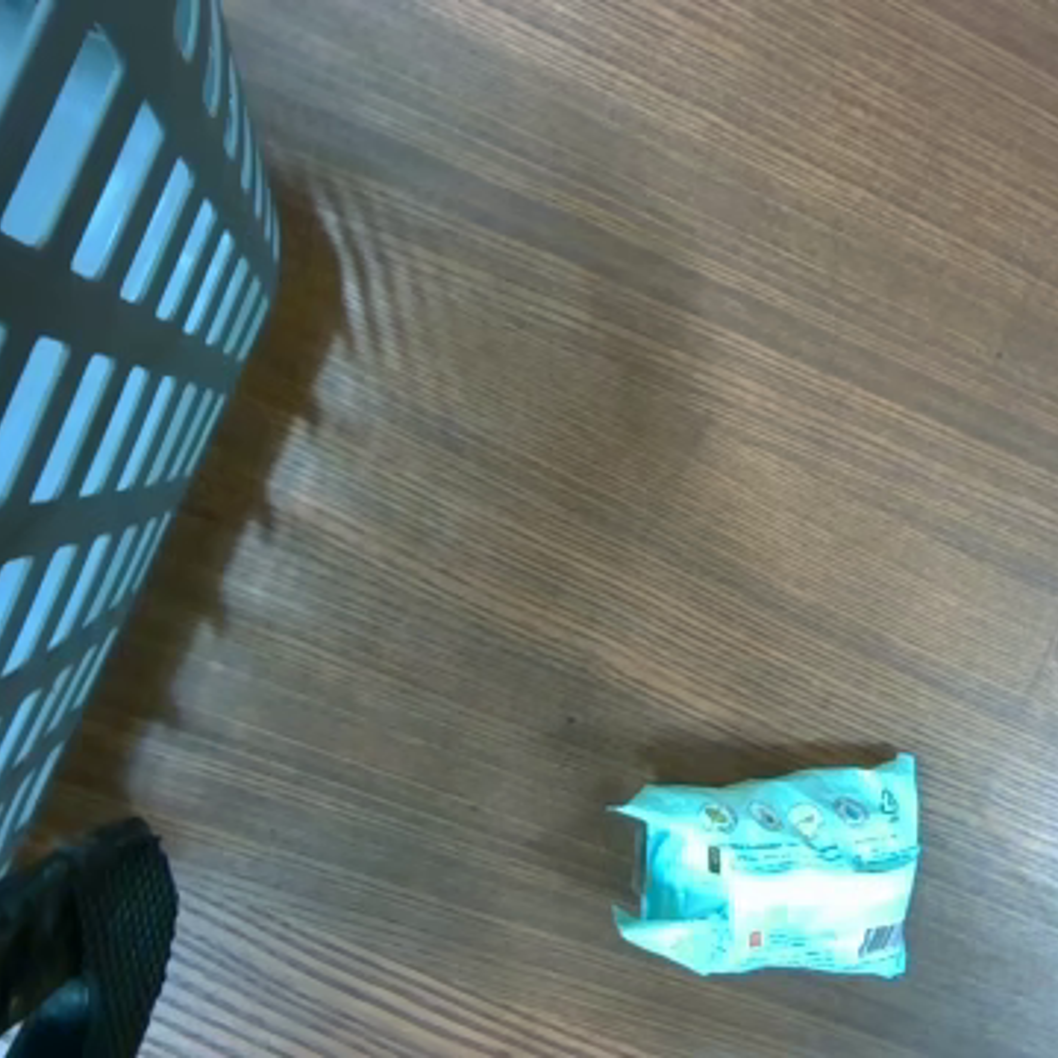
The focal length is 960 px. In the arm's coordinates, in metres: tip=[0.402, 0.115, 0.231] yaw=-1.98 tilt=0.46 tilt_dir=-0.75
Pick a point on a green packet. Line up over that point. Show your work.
Green packet: at (774, 880)
Where the gripper would land: (534, 610)
Offset right in the picture ≈ 0.077 m
Offset up in the picture ≈ -0.085 m
Picture right, in the arm's axes = (cos(yaw), sin(yaw)) = (cos(-1.98), sin(-1.98)) = (-0.398, -0.917)
Picture up, in the arm's axes = (-sin(yaw), cos(yaw)) = (0.917, -0.398)
Move = offset right * picture right + offset up * picture up = 0.077 * (-0.398, -0.917) + (-0.085) * (0.917, -0.398) = (-0.109, -0.037) m
Goal = tip + move = (0.402, 0.115) + (-0.109, -0.037) = (0.293, 0.078) m
Length of the move = sqrt((-0.109)^2 + (-0.037)^2) = 0.115 m
Lined up already (within 0.02 m)? 0.115 >= 0.02, so no
